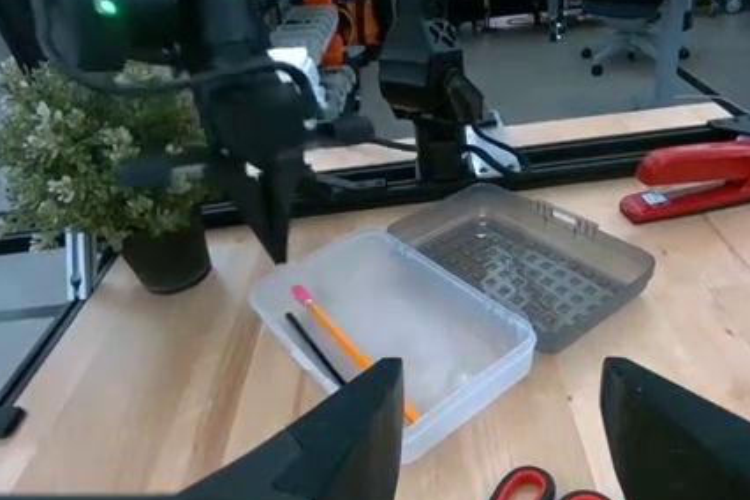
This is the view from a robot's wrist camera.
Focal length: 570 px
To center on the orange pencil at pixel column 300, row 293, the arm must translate left.
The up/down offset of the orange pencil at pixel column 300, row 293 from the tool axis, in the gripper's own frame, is 12.5 cm down.
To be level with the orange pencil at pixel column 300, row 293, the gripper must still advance 35.7 cm.
